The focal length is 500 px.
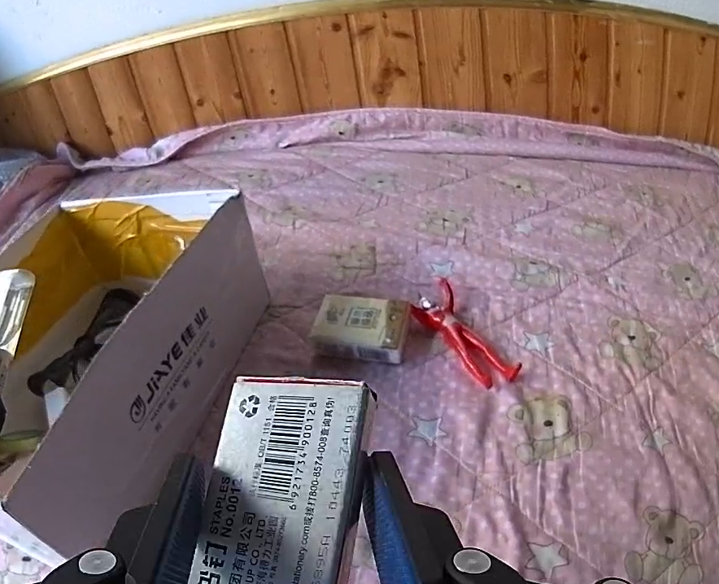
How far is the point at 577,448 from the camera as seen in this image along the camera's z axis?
0.318m

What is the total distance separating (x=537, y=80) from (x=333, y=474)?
0.695 meters

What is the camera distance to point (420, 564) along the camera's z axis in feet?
0.255

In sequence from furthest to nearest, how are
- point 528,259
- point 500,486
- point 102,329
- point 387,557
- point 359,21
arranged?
1. point 359,21
2. point 528,259
3. point 102,329
4. point 500,486
5. point 387,557

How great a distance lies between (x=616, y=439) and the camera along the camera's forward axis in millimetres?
322

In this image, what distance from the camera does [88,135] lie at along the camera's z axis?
2.644 ft

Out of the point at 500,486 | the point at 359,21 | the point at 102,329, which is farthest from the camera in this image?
the point at 359,21

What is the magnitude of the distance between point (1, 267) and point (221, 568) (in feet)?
1.425

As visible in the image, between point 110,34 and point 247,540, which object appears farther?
point 110,34

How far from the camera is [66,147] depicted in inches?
31.72

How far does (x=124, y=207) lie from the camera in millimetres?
441

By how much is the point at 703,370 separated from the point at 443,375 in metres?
0.236

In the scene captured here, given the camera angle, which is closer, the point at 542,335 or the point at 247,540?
the point at 247,540

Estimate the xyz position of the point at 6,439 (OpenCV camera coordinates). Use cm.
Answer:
(-28.7, 11.8, 32.4)

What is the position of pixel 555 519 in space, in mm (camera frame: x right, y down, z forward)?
(131, 140, 281)

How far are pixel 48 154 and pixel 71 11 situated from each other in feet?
1.018

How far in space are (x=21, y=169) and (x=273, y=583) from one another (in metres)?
0.884

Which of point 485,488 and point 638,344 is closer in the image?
point 485,488

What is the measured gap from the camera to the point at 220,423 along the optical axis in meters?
0.367

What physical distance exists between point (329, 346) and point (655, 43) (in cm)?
63.3

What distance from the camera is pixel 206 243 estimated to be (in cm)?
36.0

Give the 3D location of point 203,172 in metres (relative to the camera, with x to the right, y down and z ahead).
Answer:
(-0.231, -0.186, 0.722)

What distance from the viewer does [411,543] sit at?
84 mm
